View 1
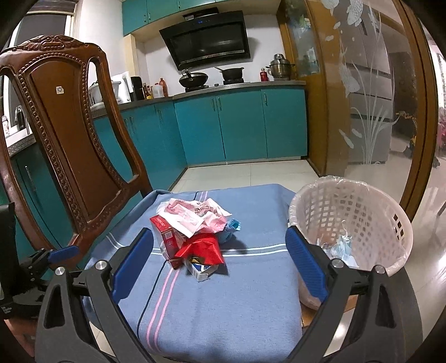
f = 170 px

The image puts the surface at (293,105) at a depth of 136.8 centimetres.
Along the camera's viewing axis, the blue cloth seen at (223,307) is 20.3 centimetres out.
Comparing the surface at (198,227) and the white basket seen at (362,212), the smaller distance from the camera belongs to the surface at (198,227).
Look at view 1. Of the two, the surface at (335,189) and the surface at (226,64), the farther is the surface at (226,64).
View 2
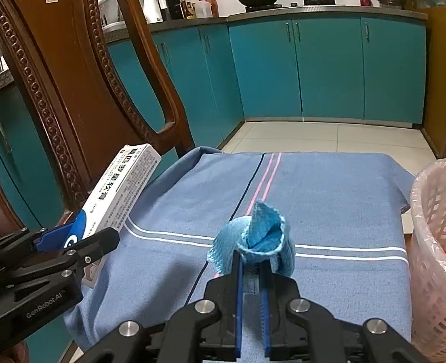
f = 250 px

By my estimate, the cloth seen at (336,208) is 31.4 centimetres from the camera.
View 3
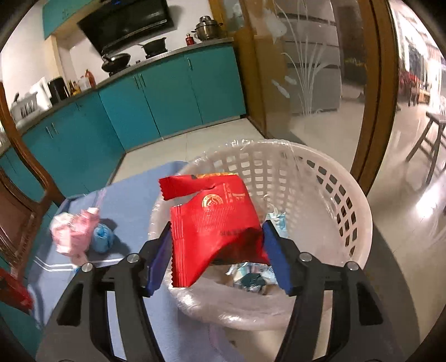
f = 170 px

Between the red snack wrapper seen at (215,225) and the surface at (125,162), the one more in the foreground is the red snack wrapper seen at (215,225).
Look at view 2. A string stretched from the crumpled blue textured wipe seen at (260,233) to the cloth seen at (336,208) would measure 25.4 centimetres.
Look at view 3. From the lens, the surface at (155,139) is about 153.4 centimetres away.
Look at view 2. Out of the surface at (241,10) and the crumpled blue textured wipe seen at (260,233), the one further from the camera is the surface at (241,10).
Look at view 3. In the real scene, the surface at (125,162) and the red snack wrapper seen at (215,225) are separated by 161.7 centimetres, point to point.
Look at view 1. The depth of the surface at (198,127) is 160.6 centimetres.
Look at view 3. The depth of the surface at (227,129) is 145.1 centimetres.
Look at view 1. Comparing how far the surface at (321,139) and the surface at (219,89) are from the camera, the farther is the surface at (219,89).
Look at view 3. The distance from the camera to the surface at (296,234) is 32.1 centimetres.
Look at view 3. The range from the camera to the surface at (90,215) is 21.9 centimetres.
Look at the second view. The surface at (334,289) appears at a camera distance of 21.8 centimetres.
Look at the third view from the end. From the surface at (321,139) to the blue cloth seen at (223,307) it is 138.1 centimetres.
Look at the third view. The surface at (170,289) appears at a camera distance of 13.3 centimetres.
